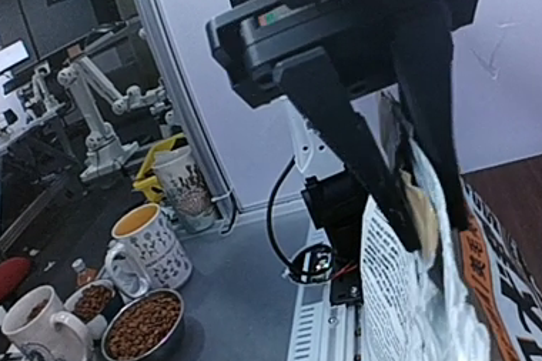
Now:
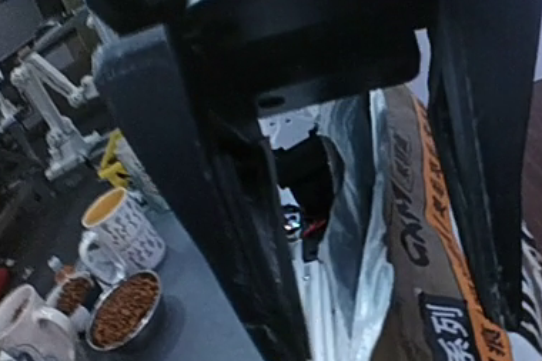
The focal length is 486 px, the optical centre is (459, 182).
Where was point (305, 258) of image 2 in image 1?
[333, 301]
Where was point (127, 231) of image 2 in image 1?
[155, 248]
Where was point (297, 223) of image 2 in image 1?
[327, 263]
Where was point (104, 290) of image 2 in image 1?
[125, 302]
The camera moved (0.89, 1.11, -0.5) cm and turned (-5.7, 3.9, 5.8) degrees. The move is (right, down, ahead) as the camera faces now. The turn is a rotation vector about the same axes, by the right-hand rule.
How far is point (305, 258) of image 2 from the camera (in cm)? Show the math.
Match in image 1: (333, 301)
Lens distortion: too large to triangulate
Depth ≈ 57.6 cm
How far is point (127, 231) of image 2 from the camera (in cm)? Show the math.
Match in image 1: (155, 248)
Lens distortion: too large to triangulate
Depth ≈ 58.9 cm
